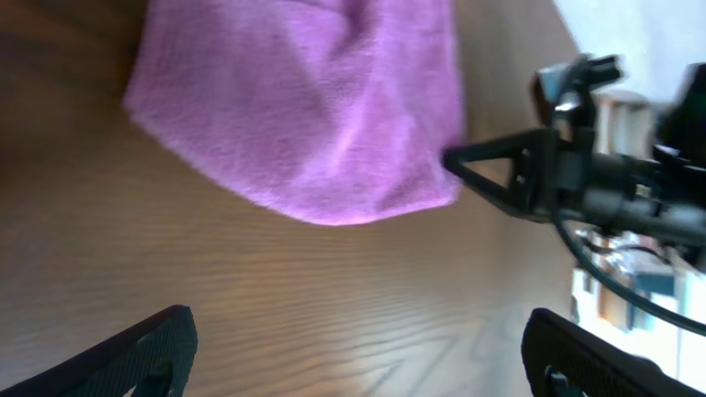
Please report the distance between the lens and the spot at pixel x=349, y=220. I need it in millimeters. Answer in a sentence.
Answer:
The range from the camera to the spot at pixel x=349, y=220 is 254 mm.
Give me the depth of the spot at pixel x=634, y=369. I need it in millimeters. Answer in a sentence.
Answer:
The spot at pixel x=634, y=369 appears at a camera distance of 62 mm.
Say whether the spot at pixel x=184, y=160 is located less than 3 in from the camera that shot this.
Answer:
no
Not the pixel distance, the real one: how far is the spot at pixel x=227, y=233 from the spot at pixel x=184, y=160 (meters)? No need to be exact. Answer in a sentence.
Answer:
Measured point to point, the spot at pixel x=227, y=233 and the spot at pixel x=184, y=160 are 0.04 m apart.
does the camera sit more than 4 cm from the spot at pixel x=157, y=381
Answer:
yes
